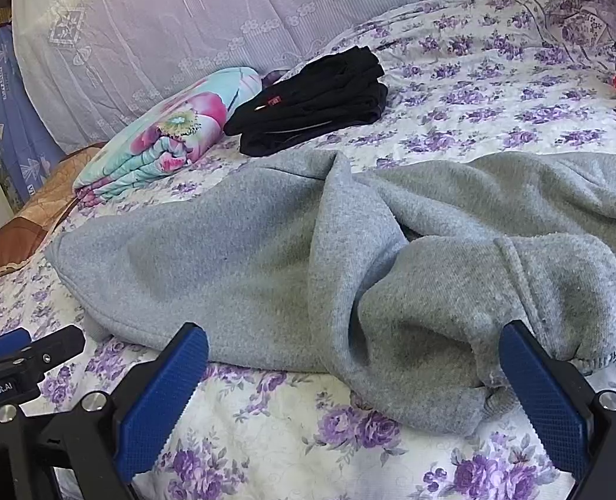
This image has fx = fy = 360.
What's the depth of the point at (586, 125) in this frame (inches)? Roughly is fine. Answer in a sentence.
From the viewpoint of this photo, the point at (586, 125) is 12 in away.
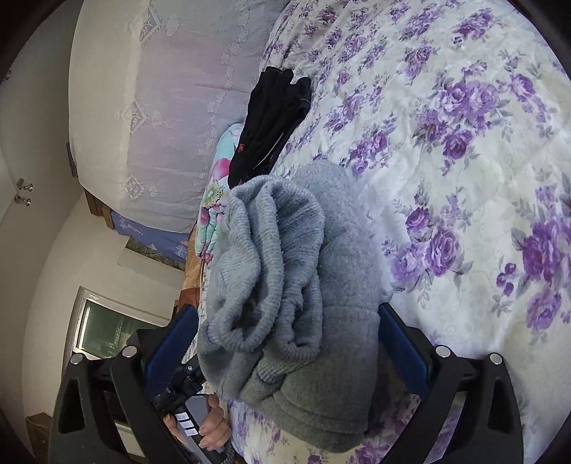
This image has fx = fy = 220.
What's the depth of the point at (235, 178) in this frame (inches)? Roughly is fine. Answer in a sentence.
From the viewpoint of this photo, the point at (235, 178) is 19 in away.
